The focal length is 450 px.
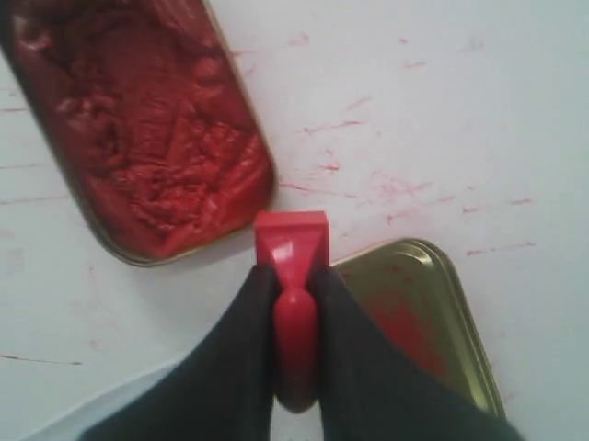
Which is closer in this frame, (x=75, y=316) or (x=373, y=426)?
(x=373, y=426)

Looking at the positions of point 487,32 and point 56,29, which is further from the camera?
point 487,32

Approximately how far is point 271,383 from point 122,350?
138 mm

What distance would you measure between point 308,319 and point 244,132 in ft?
0.40

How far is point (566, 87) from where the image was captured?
0.752ft

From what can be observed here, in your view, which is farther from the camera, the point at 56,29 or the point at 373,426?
the point at 56,29

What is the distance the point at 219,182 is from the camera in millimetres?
205

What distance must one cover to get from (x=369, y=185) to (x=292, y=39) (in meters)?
0.08

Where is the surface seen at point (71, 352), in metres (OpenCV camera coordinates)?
(-0.103, 0.071, 0.212)

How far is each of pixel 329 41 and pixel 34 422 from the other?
0.738 ft

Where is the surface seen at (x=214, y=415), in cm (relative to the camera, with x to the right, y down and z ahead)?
(-1.1, 2.9, 6.1)

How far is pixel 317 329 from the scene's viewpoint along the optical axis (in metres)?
0.10

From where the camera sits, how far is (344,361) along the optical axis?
0.252 feet

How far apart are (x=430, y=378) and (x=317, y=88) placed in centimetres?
16.6

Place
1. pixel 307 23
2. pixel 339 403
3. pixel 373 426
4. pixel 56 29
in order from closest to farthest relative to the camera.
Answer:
1. pixel 373 426
2. pixel 339 403
3. pixel 56 29
4. pixel 307 23

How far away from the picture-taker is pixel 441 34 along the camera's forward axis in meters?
0.22

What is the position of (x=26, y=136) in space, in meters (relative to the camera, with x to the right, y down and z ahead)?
(-0.120, -0.028, 0.205)

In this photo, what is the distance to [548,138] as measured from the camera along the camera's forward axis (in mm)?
230

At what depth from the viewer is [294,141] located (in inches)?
8.53

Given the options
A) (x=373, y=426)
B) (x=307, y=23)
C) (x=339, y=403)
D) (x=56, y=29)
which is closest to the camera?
(x=373, y=426)

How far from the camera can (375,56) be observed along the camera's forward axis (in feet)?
0.72

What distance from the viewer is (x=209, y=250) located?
0.22 metres

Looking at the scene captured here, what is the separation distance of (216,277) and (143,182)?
0.06 metres
